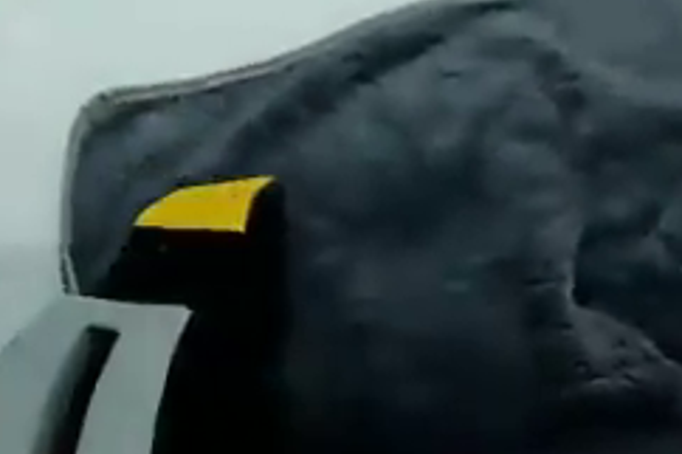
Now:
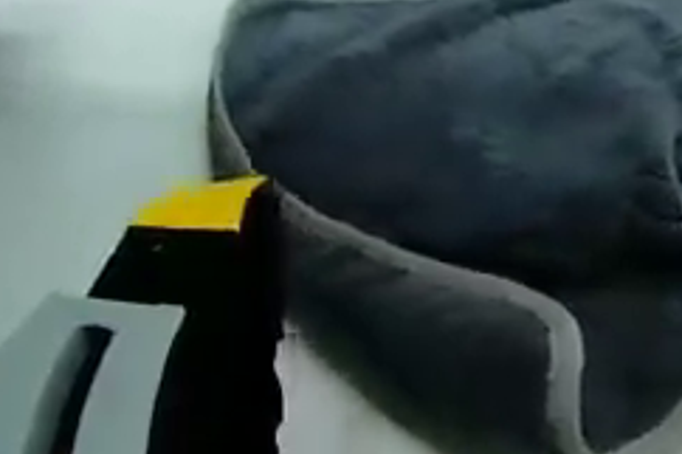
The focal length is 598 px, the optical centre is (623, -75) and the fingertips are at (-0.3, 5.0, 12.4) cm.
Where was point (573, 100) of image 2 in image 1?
[452, 190]
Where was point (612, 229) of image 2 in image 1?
[506, 403]
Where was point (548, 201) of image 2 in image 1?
[423, 363]
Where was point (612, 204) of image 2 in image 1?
[503, 364]
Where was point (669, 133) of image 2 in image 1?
[570, 237]
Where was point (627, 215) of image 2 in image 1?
[522, 380]
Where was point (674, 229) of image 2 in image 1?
[584, 392]
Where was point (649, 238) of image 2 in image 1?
[554, 408]
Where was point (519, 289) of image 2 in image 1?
out of view
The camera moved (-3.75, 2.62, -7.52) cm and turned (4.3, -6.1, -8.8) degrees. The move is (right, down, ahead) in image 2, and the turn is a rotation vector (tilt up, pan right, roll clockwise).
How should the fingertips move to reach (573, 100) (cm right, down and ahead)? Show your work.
Match in image 1: (452, 190)
Lens distortion: too large to triangulate
Depth ≈ 29.5 cm
Right of the camera ≈ -2.6 cm
Down from the camera ≈ 8.9 cm
Offset = (right, down, depth) - fingertips = (-2.6, 8.9, 29.5) - (-0.3, 5.0, 12.4) = (-2.3, 3.9, 17.1) cm
Between the fingers? no
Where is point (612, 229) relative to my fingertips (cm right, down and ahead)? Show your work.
Match in image 1: (506, 403)
Lens distortion: too large to triangulate
Depth ≈ 19.1 cm
Right of the camera ≈ -0.4 cm
Down from the camera ≈ 10.7 cm
Offset = (right, down, depth) - fingertips = (-0.4, 10.7, 19.1) - (-0.3, 5.0, 12.4) = (-0.1, 5.7, 6.7) cm
Between the fingers? no
